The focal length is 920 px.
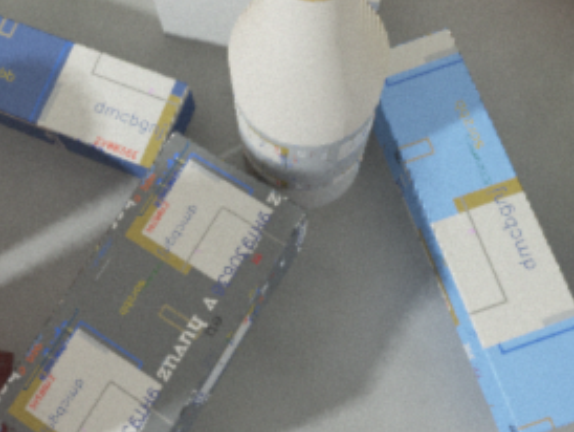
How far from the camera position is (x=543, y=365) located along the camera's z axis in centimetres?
41.8

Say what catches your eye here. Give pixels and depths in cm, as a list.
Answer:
- bottle [308,47]: 29.7 cm

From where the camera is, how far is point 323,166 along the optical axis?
1.289 feet

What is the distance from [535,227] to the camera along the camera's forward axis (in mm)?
430

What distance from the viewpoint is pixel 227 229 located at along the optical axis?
1.279 ft

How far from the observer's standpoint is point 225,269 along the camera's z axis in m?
0.386
